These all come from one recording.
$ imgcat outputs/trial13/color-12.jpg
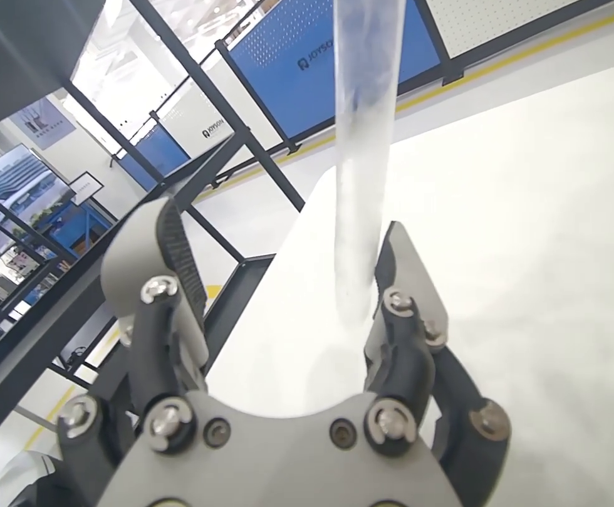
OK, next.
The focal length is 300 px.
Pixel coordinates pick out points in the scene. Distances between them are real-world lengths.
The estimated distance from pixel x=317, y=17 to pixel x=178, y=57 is 1.9 m.
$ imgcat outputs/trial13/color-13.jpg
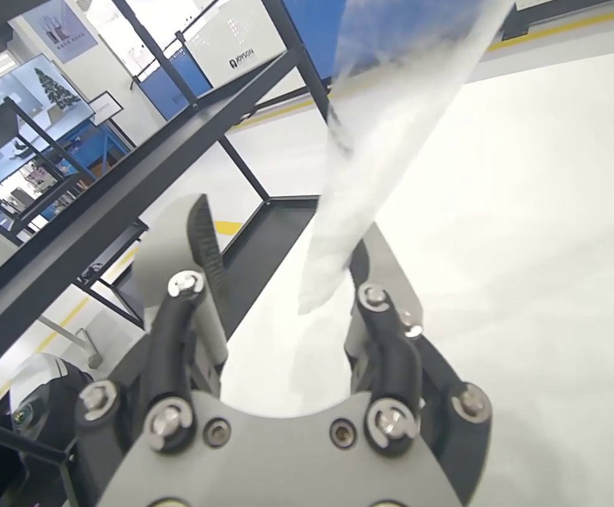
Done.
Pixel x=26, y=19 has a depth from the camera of 2.5 m.
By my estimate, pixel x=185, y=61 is 3.0 m from the camera.
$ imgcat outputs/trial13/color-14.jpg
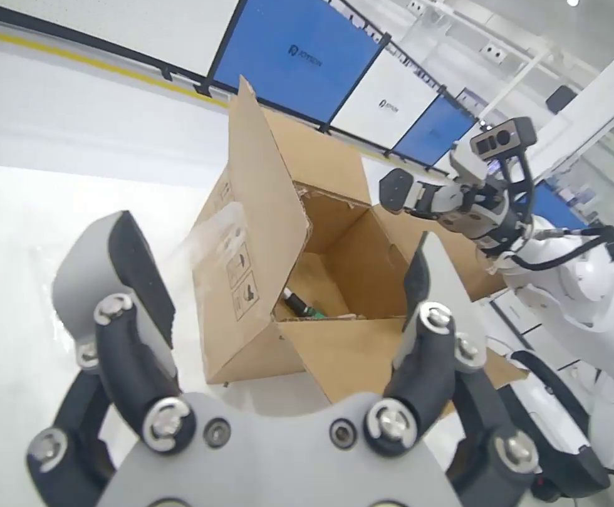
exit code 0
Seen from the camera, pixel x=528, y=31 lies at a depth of 5.9 m.
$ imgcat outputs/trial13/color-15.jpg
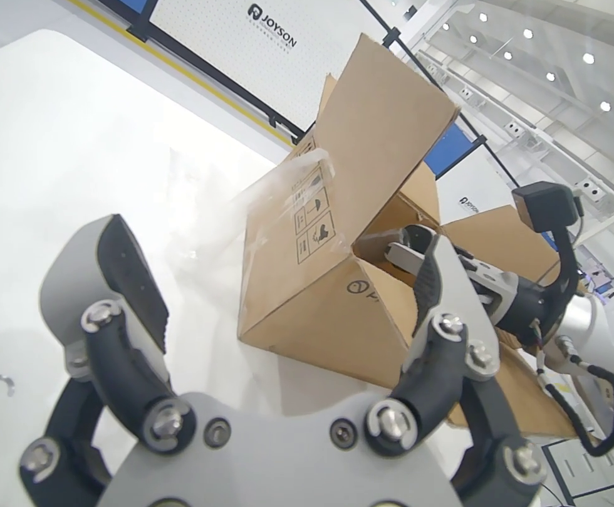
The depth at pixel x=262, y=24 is 1.9 m.
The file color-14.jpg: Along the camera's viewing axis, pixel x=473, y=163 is 0.3 m out.
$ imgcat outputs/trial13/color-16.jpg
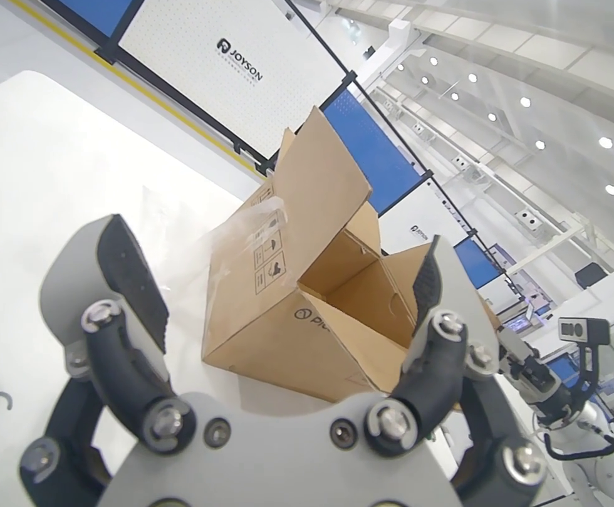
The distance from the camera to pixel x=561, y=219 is 6.8 m.
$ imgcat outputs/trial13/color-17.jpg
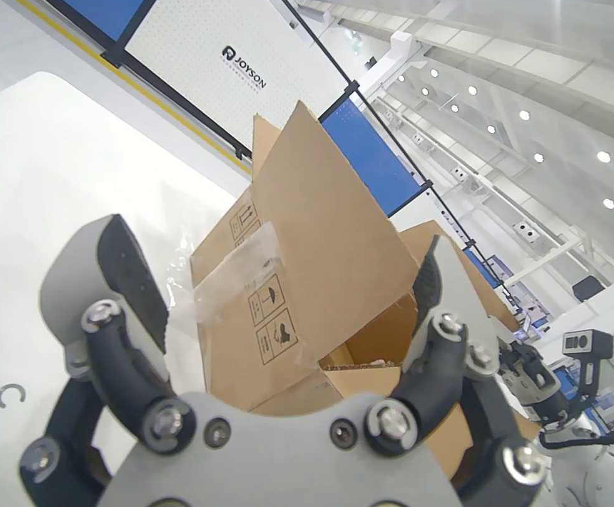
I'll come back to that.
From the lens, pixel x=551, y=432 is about 0.4 m away.
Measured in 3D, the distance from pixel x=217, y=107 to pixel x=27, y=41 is 1.2 m.
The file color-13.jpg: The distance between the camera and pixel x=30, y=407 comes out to 0.9 m.
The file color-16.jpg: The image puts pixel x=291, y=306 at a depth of 0.3 m.
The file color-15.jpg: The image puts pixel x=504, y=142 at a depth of 6.8 m.
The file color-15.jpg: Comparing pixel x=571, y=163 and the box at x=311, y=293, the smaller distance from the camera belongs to the box at x=311, y=293.
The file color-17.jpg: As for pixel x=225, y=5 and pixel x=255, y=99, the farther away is pixel x=255, y=99.
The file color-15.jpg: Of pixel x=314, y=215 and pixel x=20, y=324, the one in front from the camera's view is pixel x=20, y=324.
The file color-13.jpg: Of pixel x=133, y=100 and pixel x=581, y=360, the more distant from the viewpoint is pixel x=133, y=100.
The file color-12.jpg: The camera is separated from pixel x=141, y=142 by 3.5 m.
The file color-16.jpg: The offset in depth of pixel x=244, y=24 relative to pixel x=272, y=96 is -0.4 m.
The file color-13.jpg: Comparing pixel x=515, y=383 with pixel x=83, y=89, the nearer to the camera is pixel x=515, y=383.
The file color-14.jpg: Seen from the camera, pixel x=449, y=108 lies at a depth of 3.9 m.
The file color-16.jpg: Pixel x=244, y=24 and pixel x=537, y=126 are 7.5 m apart.
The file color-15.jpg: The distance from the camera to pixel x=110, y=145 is 0.3 m.
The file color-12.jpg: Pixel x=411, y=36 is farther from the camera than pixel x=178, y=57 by 1.3 m.
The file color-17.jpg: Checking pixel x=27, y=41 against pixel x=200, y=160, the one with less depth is pixel x=27, y=41.
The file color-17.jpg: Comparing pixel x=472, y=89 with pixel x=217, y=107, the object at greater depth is pixel x=472, y=89.
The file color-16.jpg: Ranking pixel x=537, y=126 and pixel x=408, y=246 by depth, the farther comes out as pixel x=537, y=126.
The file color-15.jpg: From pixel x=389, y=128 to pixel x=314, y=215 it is 0.1 m.
